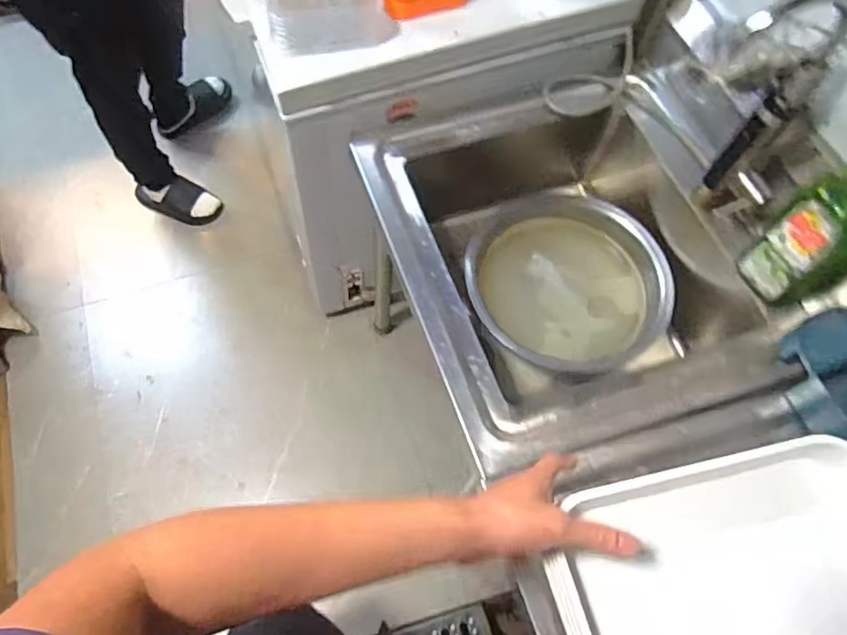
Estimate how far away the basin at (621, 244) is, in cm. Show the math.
Endpoints: (465, 286), (676, 286)
True size ≈ 36.6 cm
Size in pixels = 676 - 465 = 211 px
Focal length ≈ 590 px
Distance from the camera = focal length · true size / size in pixels = 590 · 36.6 / 211 = 102.3 cm
